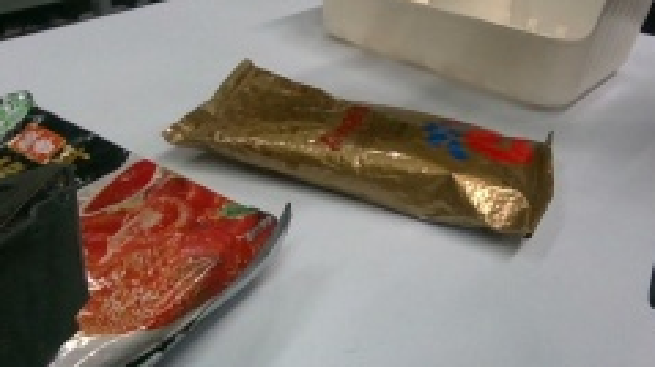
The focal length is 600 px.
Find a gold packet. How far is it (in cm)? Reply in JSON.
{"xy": [423, 162], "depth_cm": 29.2}
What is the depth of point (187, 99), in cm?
39.9
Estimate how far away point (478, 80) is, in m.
0.41
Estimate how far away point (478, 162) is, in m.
0.29
